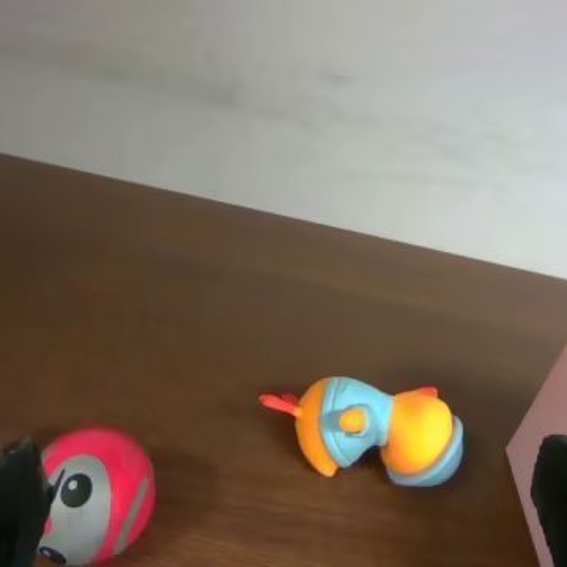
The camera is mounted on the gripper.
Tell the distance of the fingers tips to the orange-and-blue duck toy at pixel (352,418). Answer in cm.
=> approx. 19.3 cm
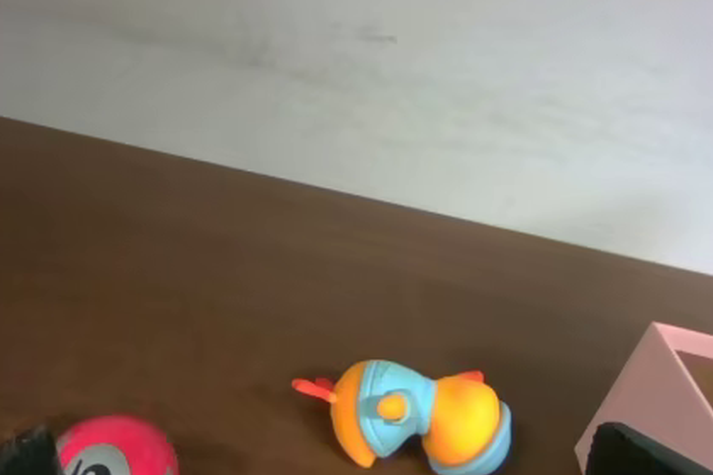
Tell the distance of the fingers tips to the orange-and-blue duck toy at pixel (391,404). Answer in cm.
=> approx. 19.4 cm
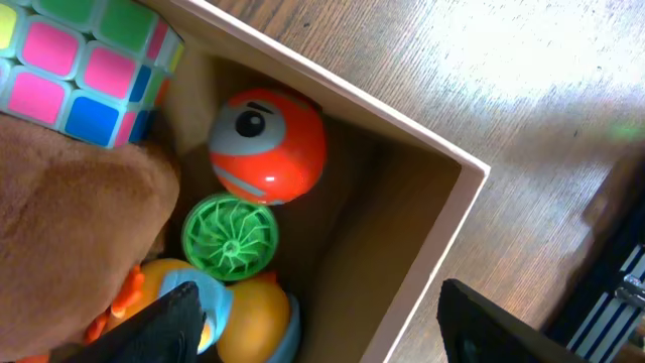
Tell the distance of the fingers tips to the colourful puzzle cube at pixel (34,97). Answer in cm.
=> approx. 11.6 cm
